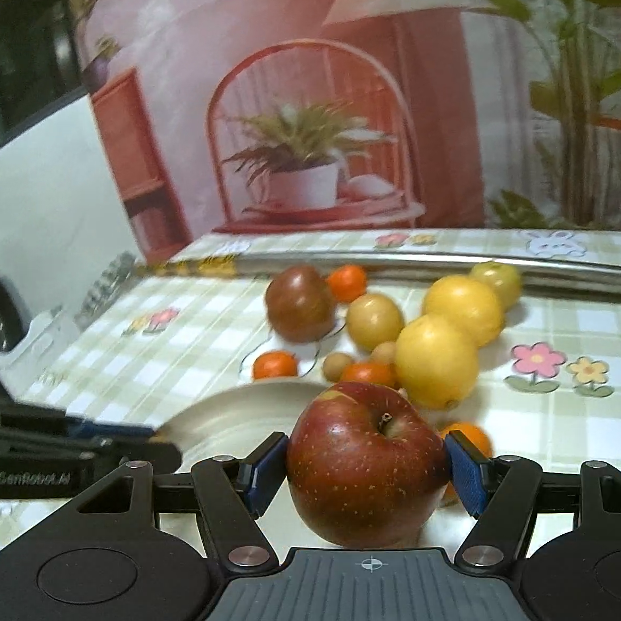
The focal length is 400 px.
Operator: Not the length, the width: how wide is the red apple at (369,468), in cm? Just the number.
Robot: 5.4
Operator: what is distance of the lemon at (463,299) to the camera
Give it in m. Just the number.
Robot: 0.273
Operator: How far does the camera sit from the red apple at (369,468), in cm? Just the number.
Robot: 11.3
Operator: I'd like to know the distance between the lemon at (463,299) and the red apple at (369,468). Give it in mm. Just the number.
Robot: 186
